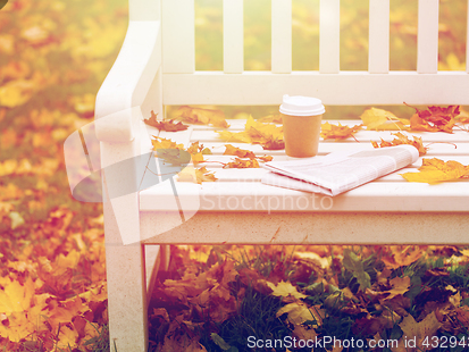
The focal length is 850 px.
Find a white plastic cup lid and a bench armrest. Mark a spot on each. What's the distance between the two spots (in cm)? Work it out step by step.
White plastic cup lid: pixel (301, 106), depth ~ 164.0 cm
Bench armrest: pixel (128, 82), depth ~ 157.6 cm
Gap in the image plane ~ 33.1 cm
Depth gap = 164.0 - 157.6 = 6.4 cm
Straight-line distance = sqrt(gap in the image plane**2 + depth gap**2) = sqrt(33.1**2 + 6.4**2) = 33.7 cm
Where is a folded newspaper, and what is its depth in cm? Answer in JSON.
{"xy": [338, 169], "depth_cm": 155.4}
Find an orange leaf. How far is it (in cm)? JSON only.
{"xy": [441, 172], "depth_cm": 155.0}
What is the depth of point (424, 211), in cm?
151.5
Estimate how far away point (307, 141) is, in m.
1.660
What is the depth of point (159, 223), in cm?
154.3
